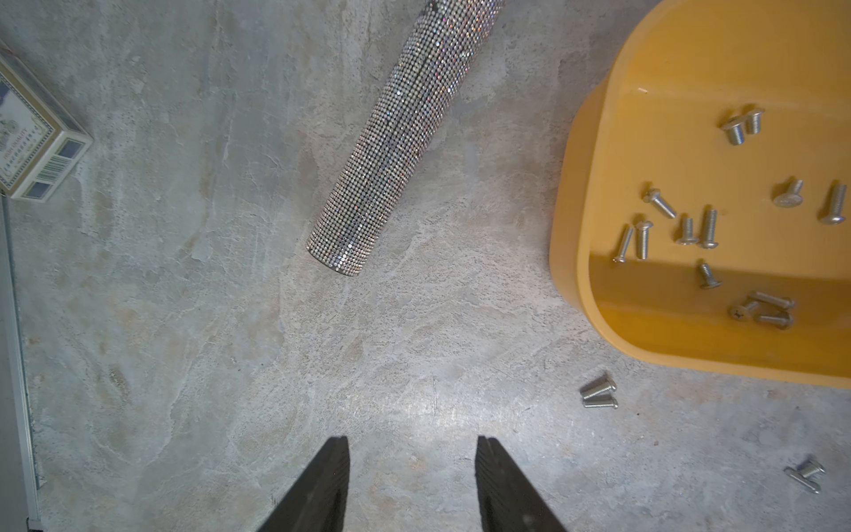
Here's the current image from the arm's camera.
The axial distance from the jaws to the glittery tube seen at (453, 25) is 13.1 cm.
For the fingers to line up with the glittery tube seen at (453, 25), the hand should shift 2.0 cm right.
Seen from the hand camera, aiming at the glittery tube seen at (453, 25) calls for a shift up.
